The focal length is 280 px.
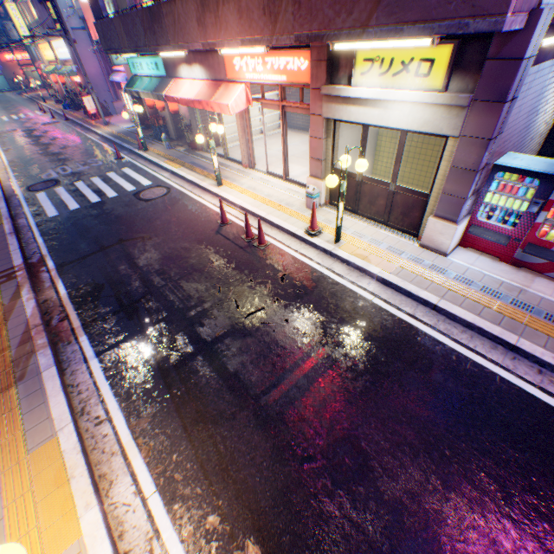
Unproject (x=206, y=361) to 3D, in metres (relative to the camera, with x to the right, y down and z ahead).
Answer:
(-1.34, 1.60, 5.25)

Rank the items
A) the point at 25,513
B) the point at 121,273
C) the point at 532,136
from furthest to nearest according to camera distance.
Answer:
the point at 532,136 > the point at 121,273 > the point at 25,513

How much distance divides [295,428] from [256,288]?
328cm

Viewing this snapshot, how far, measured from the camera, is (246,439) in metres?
4.18

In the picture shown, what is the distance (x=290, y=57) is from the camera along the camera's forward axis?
7488 mm

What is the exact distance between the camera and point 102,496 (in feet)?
12.3

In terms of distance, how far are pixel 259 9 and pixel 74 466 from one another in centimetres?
944

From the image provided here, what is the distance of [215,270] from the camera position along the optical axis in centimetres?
732

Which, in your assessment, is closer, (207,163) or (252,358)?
(252,358)

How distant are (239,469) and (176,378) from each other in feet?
6.31

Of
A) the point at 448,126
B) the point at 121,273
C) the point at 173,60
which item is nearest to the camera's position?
the point at 448,126

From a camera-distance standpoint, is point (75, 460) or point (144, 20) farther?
point (144, 20)

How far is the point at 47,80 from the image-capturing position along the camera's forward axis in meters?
31.6

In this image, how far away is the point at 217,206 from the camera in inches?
400

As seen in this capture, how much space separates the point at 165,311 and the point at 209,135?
11.5m

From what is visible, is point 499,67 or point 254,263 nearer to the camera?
point 499,67

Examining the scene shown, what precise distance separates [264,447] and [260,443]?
0.07 metres

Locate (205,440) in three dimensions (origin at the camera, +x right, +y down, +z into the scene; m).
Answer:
(-1.08, 2.48, 4.21)

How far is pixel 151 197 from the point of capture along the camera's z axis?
1115cm

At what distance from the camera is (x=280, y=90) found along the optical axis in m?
8.96

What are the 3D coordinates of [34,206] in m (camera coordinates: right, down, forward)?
(-9.87, -2.87, 11.26)

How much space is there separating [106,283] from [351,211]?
7226mm

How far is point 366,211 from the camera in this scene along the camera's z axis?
816 cm
